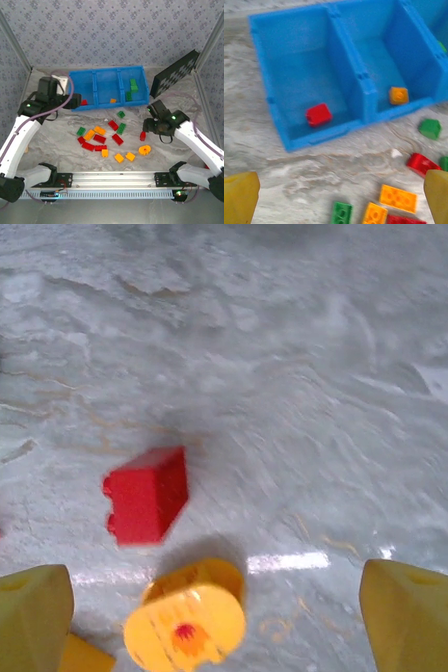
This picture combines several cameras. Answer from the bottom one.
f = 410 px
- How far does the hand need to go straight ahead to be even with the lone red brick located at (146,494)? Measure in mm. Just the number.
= 64
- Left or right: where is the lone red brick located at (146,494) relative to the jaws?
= left
